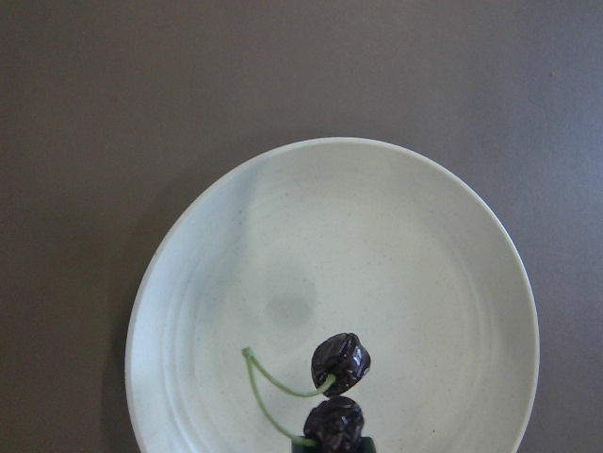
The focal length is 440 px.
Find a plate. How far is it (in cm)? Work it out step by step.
Location: (327, 236)
Opposite edges: (138, 295), (531, 295)
Apparent span = 531 - 138 = 393 px
Real span ≈ 19.4 cm
Depth = focal length × real span / apparent span = 440 × 19.4 / 393 = 21.7 cm
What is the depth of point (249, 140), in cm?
23.0
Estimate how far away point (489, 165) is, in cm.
25.9
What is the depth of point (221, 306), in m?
0.219
